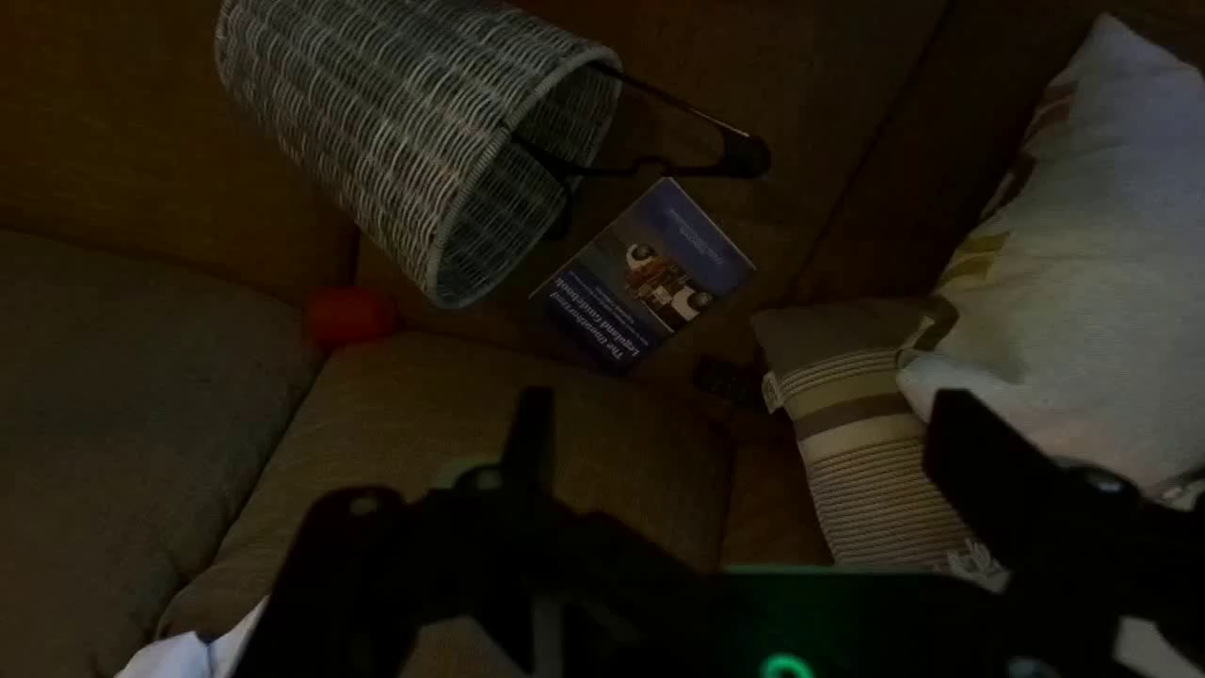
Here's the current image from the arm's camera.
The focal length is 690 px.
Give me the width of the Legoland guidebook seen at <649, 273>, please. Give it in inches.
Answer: 6.1 inches.
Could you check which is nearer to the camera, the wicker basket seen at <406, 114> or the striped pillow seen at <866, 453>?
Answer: The wicker basket.
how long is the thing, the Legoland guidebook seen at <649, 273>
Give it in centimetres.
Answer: 23.0 centimetres.
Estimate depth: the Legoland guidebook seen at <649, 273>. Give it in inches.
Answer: 32.5 inches.
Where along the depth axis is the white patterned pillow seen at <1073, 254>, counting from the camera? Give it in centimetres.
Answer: 55.4 centimetres.
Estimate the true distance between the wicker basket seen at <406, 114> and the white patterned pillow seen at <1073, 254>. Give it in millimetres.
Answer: 546 millimetres.
